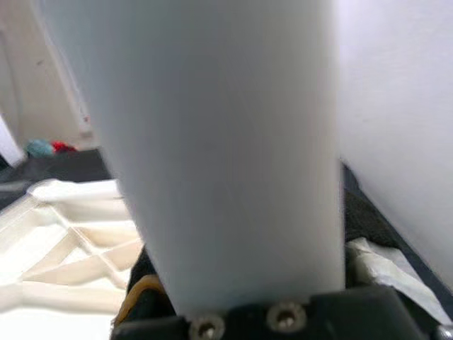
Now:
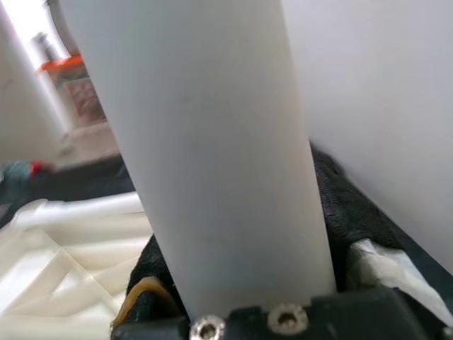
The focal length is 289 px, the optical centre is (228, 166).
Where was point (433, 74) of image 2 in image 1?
out of view
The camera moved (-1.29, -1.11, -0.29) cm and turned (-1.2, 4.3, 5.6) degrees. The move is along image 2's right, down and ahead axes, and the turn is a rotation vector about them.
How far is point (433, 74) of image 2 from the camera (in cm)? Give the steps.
Match in image 1: out of view, so can't triangulate
Depth by eye ~ 27.2 cm
